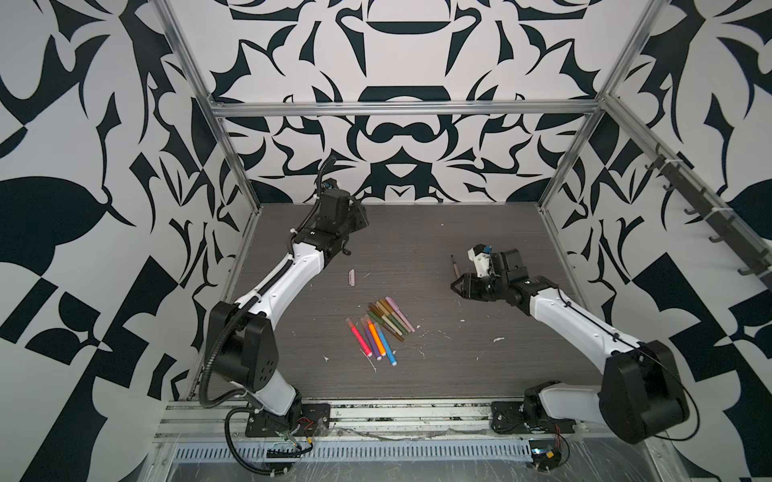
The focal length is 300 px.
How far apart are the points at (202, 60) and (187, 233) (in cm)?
49.3
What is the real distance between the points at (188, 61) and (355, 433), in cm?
106.3
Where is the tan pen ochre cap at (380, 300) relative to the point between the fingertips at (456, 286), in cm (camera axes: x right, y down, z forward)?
-21.7, 5.6, 8.5
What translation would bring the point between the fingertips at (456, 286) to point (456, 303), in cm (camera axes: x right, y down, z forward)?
2.2, 6.7, 8.8
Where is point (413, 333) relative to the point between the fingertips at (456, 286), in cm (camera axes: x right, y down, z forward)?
-12.0, 14.1, 2.4
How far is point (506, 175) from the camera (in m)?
1.18
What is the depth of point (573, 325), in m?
0.52
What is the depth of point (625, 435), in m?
0.43
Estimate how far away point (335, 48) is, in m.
0.83
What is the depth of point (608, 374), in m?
0.44
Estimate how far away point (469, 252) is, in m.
0.84
